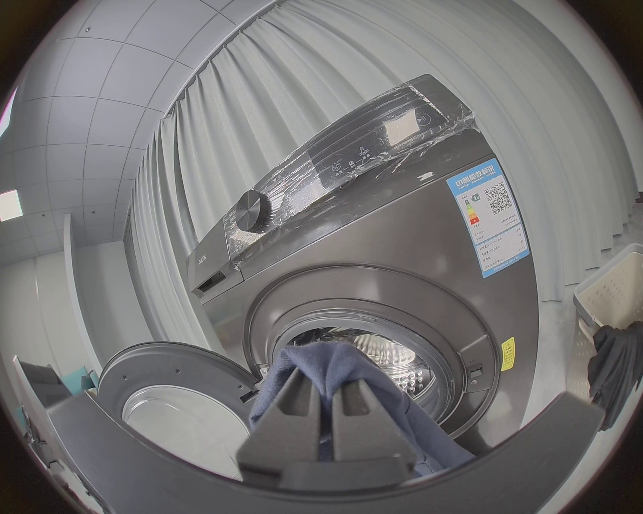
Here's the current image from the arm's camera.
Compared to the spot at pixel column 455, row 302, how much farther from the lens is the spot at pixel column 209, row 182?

83.2 centimeters behind.

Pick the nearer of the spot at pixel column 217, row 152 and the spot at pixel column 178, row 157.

Going with the spot at pixel column 217, row 152.

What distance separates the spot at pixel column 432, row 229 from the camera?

The camera is 15.7 centimeters from the spot at pixel column 432, row 229.

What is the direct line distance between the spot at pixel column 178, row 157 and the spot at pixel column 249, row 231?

Somewhere around 174.2 centimeters.

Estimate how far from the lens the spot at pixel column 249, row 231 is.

22.9 centimeters from the camera.

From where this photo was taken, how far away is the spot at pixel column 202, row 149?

The depth is 100.1 centimeters.

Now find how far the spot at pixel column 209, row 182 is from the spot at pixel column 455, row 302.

Approximately 134.7 centimeters.

